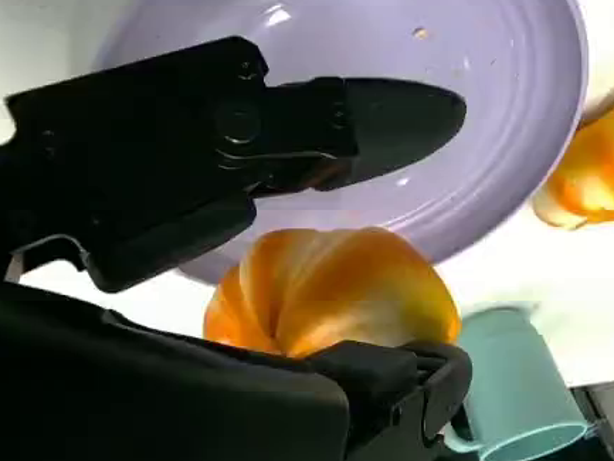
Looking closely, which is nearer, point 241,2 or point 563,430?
point 241,2

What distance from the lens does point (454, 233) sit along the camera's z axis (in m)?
0.280

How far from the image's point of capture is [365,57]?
0.212m

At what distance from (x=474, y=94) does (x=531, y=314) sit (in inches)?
9.42

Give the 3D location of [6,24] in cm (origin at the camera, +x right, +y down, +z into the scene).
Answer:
(-9.5, -6.5, 18.9)

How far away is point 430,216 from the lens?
278 millimetres

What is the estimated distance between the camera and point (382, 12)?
198 mm

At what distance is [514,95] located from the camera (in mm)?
229

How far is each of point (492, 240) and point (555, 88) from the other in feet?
0.404

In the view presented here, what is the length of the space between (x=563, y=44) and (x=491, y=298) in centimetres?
21.8

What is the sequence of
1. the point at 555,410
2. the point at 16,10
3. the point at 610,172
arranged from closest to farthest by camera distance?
the point at 16,10, the point at 610,172, the point at 555,410

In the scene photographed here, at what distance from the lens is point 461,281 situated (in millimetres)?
356

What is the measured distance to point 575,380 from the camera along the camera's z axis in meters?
0.544

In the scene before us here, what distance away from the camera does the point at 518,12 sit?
0.198m

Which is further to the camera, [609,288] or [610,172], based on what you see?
[609,288]

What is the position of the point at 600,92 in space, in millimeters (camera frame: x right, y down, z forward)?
(135, -64, 246)

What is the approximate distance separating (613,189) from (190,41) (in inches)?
7.63

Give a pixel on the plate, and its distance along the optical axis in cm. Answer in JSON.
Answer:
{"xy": [502, 0], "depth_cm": 19.5}

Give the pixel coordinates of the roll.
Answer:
(333, 290)
